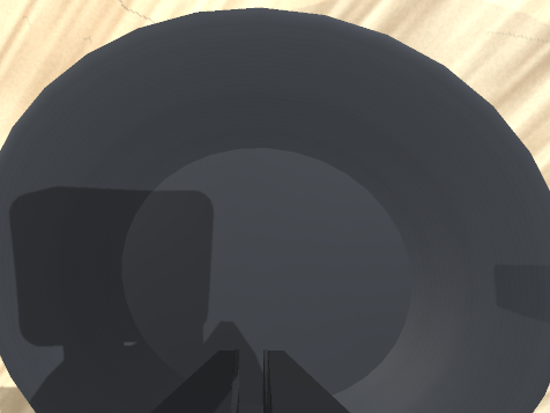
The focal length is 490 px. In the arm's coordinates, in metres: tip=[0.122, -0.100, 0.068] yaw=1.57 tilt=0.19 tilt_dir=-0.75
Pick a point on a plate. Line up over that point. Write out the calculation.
Plate: at (275, 238)
Spot straight below the gripper: (274, 262)
Offset right in the image ~ 0.000 m
Offset up in the image ~ 0.008 m
Image right, in the arm's axes = (cos(yaw), sin(yaw)) = (cos(1.57), sin(1.57)) = (0.001, 1.000)
Image up, in the arm's axes = (-sin(yaw), cos(yaw)) = (-1.000, 0.001)
Move = offset right * image right + offset up * image up = 0.000 * (0.001, 1.000) + 0.008 * (-1.000, 0.001) = (-0.008, 0.000) m
Goal = tip + move = (0.122, -0.100) + (-0.008, 0.000) = (0.114, -0.100) m
Length of the move = sqrt((-0.008)**2 + 0.000**2) = 0.008 m
Lined up already (within 0.02 m)? 0.008 < 0.02, so yes
